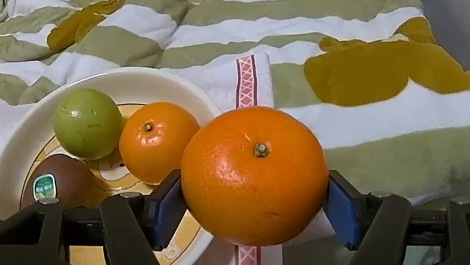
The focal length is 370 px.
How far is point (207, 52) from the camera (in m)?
0.646
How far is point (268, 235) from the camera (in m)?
0.114
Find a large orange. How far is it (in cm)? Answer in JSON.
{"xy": [253, 170], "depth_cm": 11.4}
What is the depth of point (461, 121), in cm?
37.8
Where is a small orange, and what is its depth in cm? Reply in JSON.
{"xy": [157, 132], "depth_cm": 23.3}
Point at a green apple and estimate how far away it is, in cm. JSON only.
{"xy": [88, 121], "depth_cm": 25.0}
